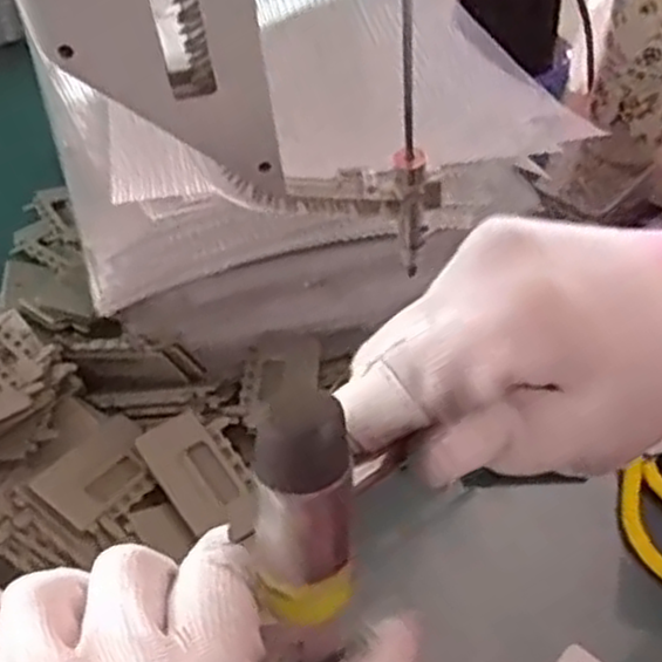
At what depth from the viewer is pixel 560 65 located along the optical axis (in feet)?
2.479

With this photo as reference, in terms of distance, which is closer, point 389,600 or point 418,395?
point 418,395

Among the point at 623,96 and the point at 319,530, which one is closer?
the point at 319,530

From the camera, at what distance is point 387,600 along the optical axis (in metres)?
0.826

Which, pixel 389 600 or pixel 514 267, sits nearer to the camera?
pixel 514 267

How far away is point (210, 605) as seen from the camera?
210 mm

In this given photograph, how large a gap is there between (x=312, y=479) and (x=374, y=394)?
0.098 ft

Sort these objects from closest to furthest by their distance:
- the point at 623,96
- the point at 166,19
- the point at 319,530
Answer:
the point at 319,530 < the point at 166,19 < the point at 623,96

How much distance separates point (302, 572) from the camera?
215 mm

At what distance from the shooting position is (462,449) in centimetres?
22.8

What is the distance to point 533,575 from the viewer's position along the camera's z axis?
817 mm

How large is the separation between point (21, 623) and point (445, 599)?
675mm

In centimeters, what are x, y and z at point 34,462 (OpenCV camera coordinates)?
(-17.4, 7.8, 50.8)

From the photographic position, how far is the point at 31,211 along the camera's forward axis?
75.0cm

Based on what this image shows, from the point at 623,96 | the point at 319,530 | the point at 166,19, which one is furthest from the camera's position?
the point at 623,96

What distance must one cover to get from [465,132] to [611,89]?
7.69 inches

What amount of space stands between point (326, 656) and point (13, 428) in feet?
1.108

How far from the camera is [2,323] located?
57.3cm

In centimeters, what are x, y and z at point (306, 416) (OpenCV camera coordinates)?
(-0.6, 2.0, 20.4)

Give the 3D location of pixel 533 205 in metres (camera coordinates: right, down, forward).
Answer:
(0.137, -0.083, 0.615)

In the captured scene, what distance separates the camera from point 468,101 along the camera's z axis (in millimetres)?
640

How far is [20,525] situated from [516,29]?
21.91 inches

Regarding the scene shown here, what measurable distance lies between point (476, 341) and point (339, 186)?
0.127m
